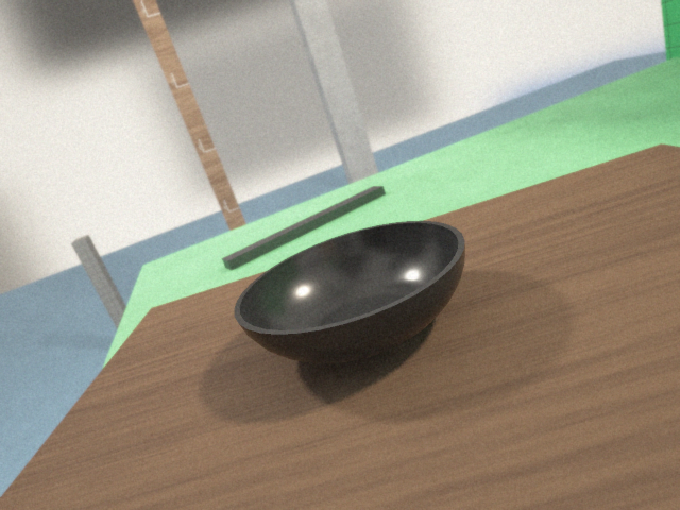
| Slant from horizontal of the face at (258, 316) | 63 deg |
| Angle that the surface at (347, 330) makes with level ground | 78 deg |
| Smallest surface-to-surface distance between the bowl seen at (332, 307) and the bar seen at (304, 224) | 16.4 centimeters |
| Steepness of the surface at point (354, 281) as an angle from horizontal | 40 deg |
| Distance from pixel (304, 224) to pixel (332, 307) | 20.6 centimeters |
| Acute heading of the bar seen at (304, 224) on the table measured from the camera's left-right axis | 33 deg |
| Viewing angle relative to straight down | 72 deg |
